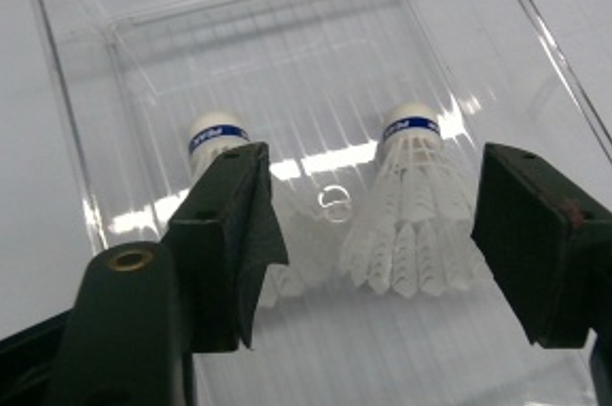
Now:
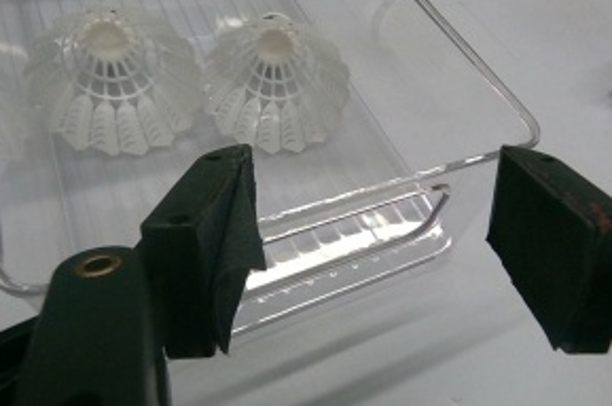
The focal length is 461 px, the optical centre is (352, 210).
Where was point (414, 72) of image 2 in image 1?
[569, 145]
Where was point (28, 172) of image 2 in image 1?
hidden
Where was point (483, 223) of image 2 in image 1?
out of view
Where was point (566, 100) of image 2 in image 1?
out of view
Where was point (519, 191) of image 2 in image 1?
on the gripper
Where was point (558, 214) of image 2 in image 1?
on the gripper
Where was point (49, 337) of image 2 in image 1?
on the gripper
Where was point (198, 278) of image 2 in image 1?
on the gripper
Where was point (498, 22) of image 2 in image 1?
out of view
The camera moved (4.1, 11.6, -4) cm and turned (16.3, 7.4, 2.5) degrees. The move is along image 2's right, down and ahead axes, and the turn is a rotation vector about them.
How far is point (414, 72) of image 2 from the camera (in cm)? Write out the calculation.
Match in image 1: (569, 145)
Lens distortion: small
Without the rotation = (569, 145) rotated by (-16.3, -7.4, -2.5) degrees = (499, 269)
Parallax in y = 269 - 72 = 197 px
Pixels from centre = 269 - 210 = 59 px
Depth = (focal length * move down - pixels from centre * move ahead) / parallax = (461 * 11.6 - 59 * (-4)) / 197 = (5347.6 - (-236)) / 197 = 5583.6 / 197 = 28.3 cm
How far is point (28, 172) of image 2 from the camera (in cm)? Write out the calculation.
Match in image 1: hidden, so can't triangulate
Depth by eye ≈ 19.4 cm
